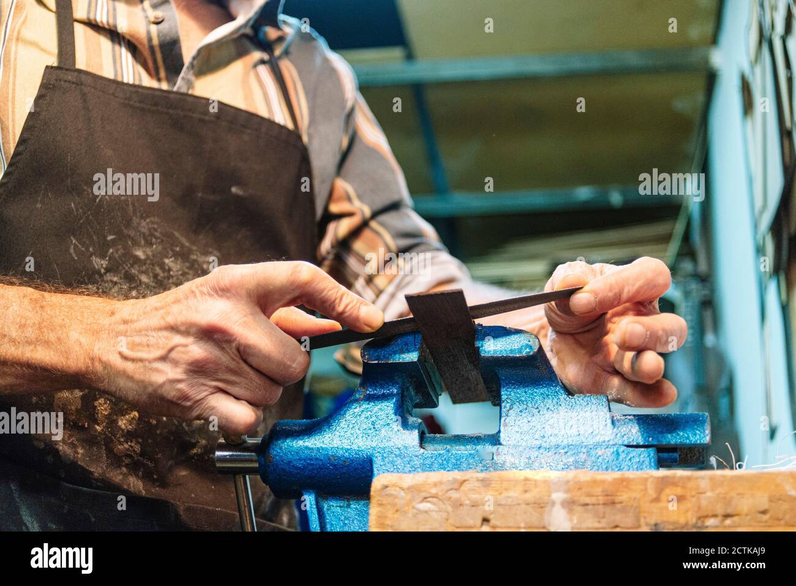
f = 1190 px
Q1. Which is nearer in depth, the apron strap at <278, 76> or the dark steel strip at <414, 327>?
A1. The dark steel strip

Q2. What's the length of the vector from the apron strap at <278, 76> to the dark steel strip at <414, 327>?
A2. 39.3 centimetres

